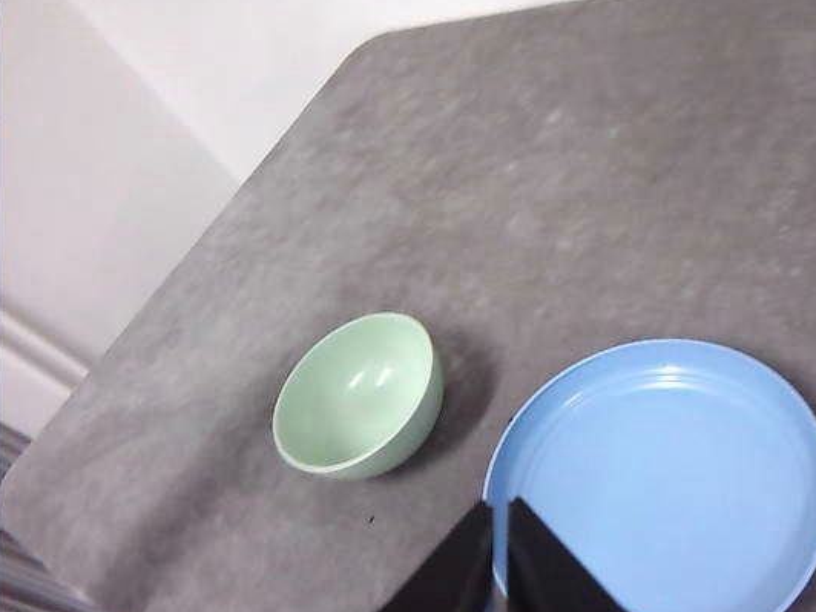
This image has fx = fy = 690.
> How far left/right must the TCP travel to sit in line with the plate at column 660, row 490?
Options: left: 9.6 centimeters | right: 9.6 centimeters
right: 9.6 centimeters
> Ignoring left-right and up-down, how far ahead of the fingers along the tool axis is the plate?
Options: 41.1 centimeters | 67.8 centimeters | 24.9 centimeters | 15.0 centimeters
24.9 centimeters
